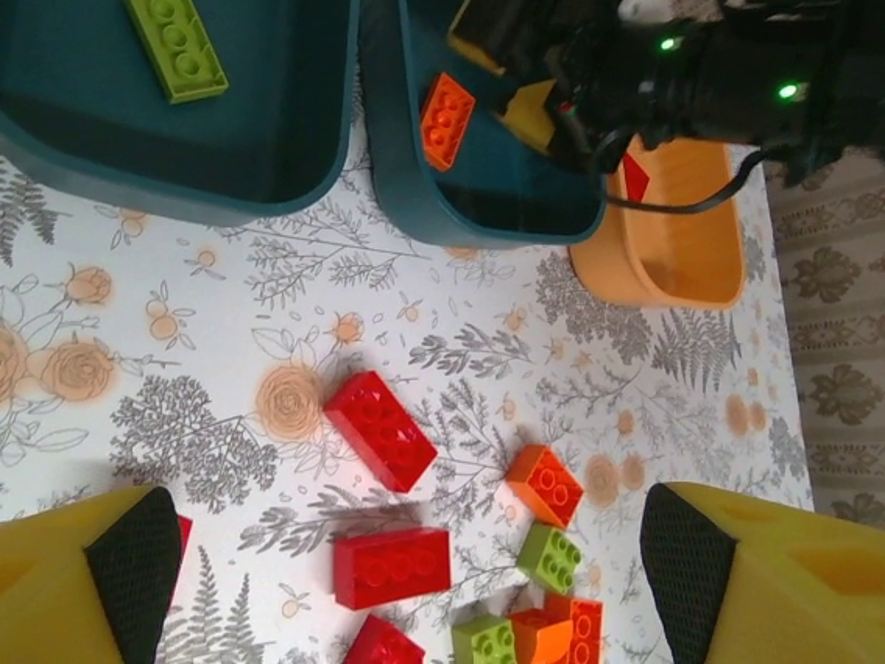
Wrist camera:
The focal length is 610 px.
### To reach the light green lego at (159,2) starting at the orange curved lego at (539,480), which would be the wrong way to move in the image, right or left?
Right

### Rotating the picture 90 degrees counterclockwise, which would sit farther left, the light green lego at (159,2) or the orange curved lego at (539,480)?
The light green lego

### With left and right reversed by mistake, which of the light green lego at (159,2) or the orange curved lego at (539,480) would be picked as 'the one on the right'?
The light green lego

